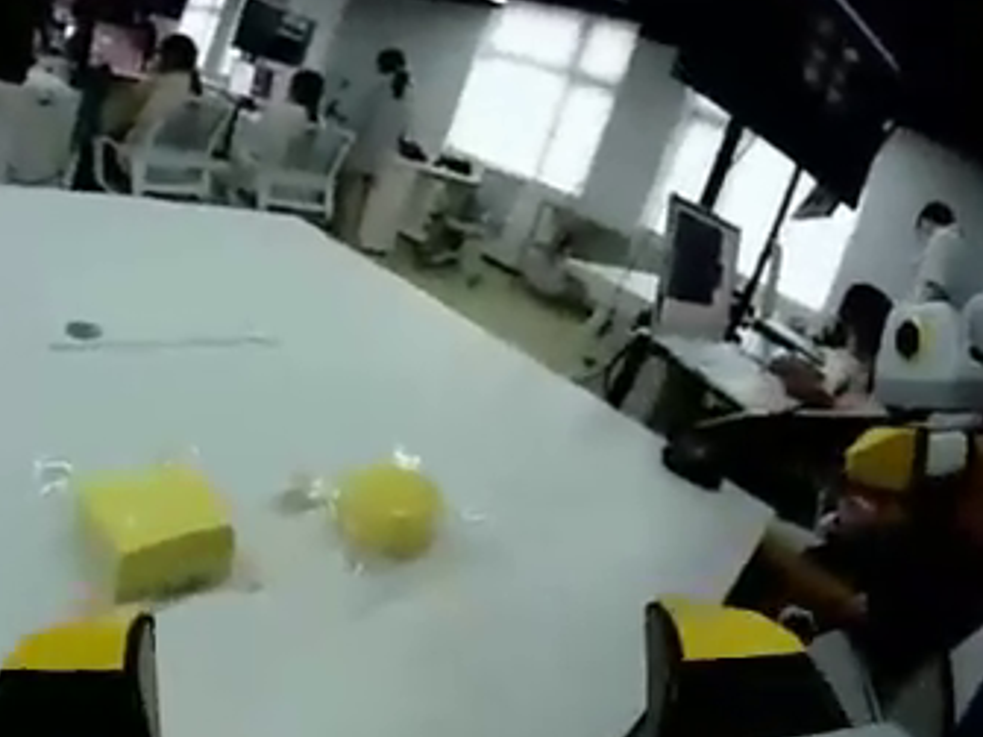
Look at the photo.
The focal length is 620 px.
Q: Tell me the width of the round block in the real world. Roughly is fine.
A: approx. 0.08 m
